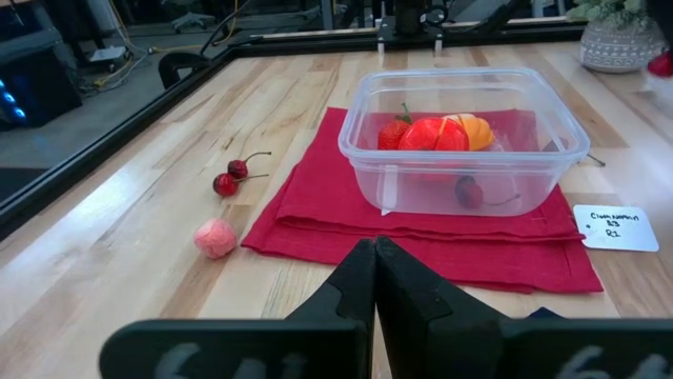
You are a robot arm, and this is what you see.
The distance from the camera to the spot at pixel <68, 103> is 301.7cm.
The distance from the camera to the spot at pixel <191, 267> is 27.0cm.
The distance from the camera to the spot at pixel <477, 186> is 25.4cm.
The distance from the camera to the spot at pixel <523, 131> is 33.9cm.
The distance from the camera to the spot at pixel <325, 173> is 34.6cm.
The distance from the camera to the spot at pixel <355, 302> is 6.4cm.
